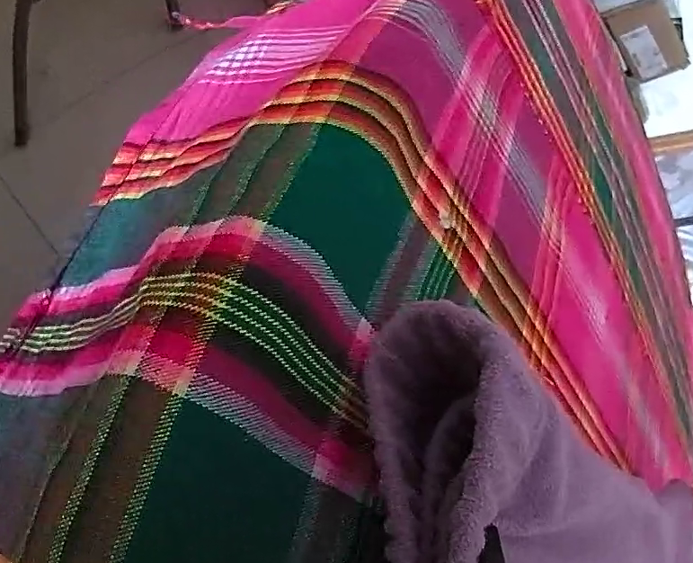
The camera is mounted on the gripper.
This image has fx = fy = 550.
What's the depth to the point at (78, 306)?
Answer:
0.141 meters
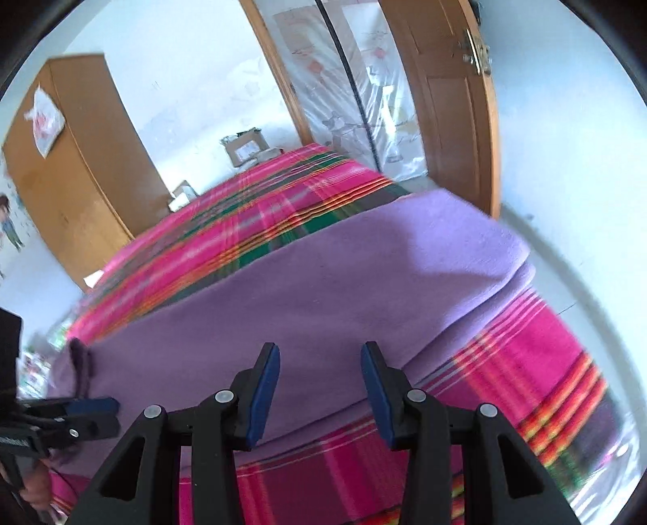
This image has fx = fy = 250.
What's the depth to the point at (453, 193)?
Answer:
1.273 meters
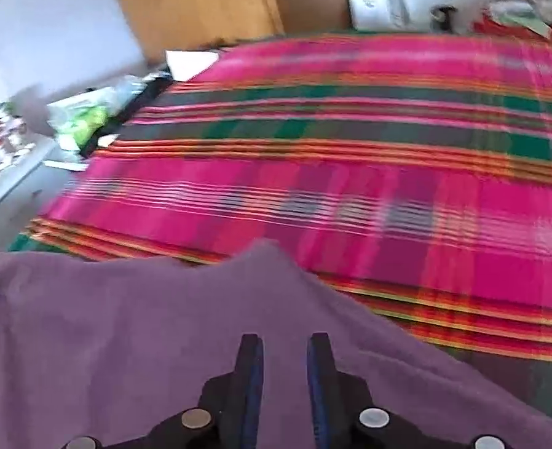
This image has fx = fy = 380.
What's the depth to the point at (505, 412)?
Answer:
0.115 meters
